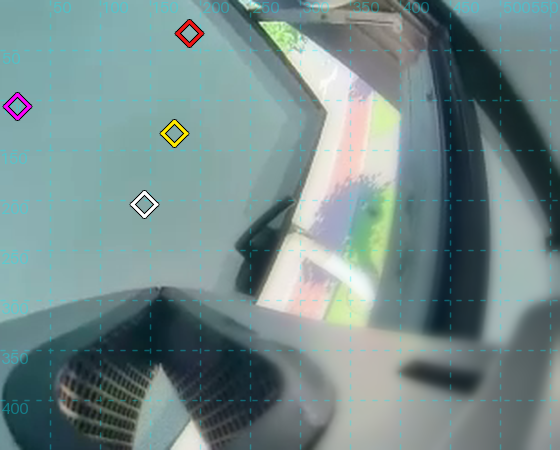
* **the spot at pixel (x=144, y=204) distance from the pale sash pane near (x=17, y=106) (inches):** 8.8
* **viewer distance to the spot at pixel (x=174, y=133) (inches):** 15.2
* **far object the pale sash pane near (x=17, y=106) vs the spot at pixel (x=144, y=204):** spot at pixel (x=144, y=204)
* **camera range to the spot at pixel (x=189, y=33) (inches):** 15.6
